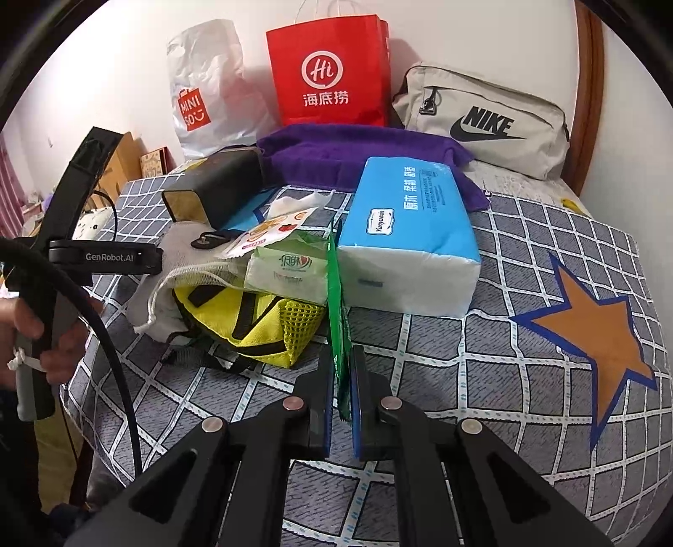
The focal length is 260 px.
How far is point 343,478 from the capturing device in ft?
0.341

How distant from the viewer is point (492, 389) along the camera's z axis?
4.76 inches

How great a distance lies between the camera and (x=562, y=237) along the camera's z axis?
22.3cm

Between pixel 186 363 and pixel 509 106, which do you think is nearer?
pixel 186 363

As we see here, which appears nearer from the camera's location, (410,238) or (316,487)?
(316,487)

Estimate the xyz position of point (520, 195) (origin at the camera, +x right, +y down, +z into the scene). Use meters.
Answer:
(0.270, -0.137, 0.304)

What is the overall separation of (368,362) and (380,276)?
2.15 inches

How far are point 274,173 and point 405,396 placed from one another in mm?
311

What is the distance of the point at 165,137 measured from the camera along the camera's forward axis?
660 millimetres

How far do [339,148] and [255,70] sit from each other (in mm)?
386

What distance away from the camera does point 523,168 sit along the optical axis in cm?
35.1

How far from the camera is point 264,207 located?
0.295m

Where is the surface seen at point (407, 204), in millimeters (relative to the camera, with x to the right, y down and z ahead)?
(45, -56, 167)

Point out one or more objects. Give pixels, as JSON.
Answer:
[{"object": "green packet", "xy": [337, 303]}]

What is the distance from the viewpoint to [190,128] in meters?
0.429

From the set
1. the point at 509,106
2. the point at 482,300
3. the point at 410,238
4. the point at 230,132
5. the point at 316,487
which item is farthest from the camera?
the point at 230,132

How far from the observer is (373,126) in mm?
417

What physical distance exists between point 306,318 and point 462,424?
11.2 centimetres
